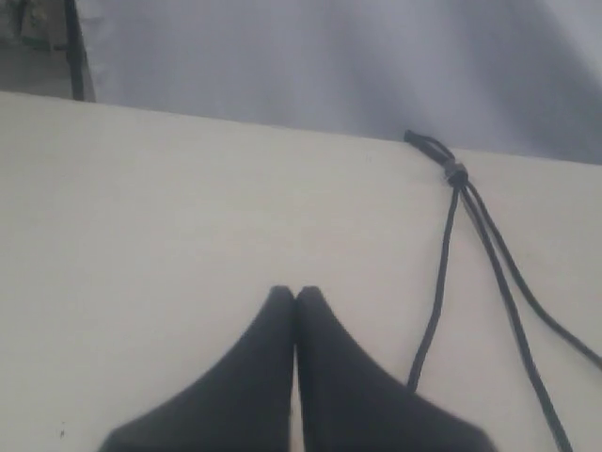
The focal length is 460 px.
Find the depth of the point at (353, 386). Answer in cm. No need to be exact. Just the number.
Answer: 7
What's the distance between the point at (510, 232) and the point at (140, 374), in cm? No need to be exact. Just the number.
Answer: 43
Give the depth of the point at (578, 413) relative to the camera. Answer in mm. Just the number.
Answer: 335
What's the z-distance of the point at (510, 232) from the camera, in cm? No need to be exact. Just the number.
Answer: 54
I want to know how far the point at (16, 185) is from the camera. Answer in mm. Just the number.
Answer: 463
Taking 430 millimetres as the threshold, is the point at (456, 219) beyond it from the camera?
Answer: Yes.
